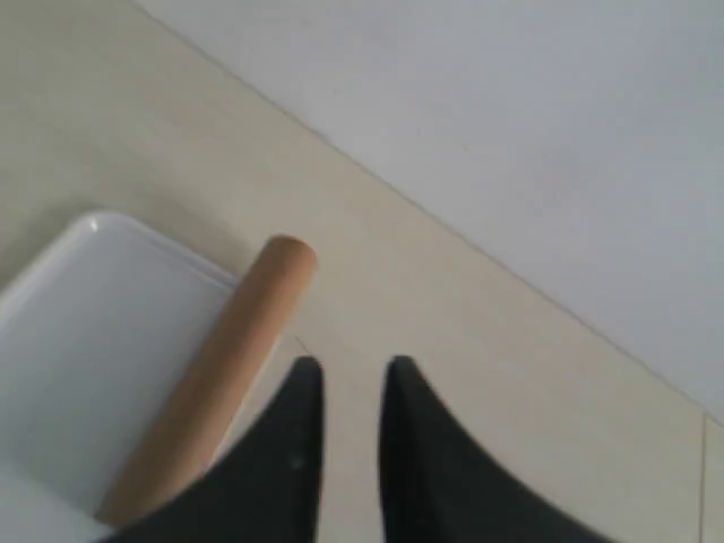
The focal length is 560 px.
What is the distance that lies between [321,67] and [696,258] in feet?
1.36

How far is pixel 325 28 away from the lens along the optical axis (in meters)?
0.54

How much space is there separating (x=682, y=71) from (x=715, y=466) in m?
0.47

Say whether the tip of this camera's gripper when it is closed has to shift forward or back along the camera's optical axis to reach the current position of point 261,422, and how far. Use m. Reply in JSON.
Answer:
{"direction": "back", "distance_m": 0.032}

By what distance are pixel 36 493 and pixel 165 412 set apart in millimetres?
91

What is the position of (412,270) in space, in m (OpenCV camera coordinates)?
(0.057, 0.026, 0.605)

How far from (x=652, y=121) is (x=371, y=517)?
0.40m

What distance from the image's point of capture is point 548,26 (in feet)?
1.47

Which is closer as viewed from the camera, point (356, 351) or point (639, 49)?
point (639, 49)

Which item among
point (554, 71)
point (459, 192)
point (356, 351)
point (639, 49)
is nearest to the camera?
point (639, 49)

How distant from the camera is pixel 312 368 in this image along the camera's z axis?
0.354ft

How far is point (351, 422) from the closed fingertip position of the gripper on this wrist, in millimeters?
384

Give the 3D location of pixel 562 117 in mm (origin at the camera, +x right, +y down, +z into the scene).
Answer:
(181, -116, 500)

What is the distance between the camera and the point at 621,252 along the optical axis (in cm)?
58.0

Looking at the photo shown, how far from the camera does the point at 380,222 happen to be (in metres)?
0.62

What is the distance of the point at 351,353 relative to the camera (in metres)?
0.52

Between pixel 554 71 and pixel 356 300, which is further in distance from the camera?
pixel 356 300

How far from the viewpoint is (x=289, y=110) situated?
2.090 ft

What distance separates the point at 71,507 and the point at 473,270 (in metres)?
0.45

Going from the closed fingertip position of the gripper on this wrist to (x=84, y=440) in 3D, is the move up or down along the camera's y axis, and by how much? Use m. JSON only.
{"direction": "down", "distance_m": 0.103}

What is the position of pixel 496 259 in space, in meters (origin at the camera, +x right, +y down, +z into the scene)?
(0.161, 0.014, 0.662)

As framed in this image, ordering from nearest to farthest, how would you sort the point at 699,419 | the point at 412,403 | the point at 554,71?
the point at 412,403
the point at 554,71
the point at 699,419

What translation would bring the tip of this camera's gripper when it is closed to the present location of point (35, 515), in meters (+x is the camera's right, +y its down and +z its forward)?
(-0.208, 0.140, 0.240)

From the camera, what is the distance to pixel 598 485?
0.56 meters

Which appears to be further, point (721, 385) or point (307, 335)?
point (721, 385)

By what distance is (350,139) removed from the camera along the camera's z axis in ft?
2.05

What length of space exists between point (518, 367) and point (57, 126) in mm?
513
